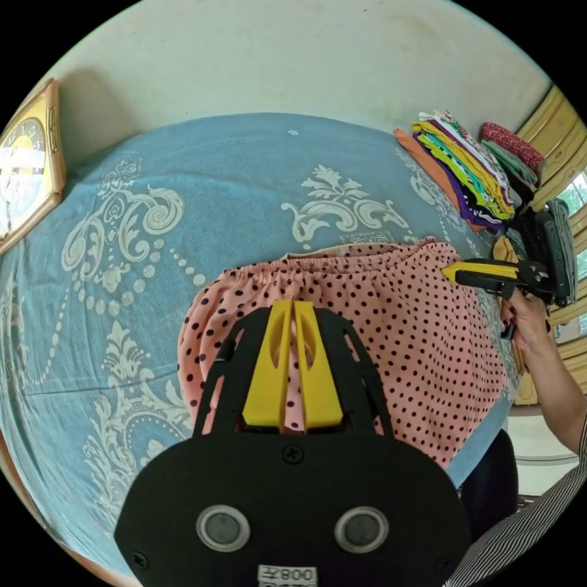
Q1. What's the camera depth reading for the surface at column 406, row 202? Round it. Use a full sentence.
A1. The surface at column 406, row 202 appears at a camera distance of 0.40 metres.

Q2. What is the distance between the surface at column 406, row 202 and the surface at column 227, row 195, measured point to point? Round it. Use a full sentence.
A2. The distance separating the surface at column 406, row 202 and the surface at column 227, row 195 is roughly 0.41 metres.

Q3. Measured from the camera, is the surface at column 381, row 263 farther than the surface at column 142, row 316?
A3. Yep.

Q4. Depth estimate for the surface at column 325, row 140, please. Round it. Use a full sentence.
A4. The surface at column 325, row 140 lies at roughly 0.41 metres from the camera.

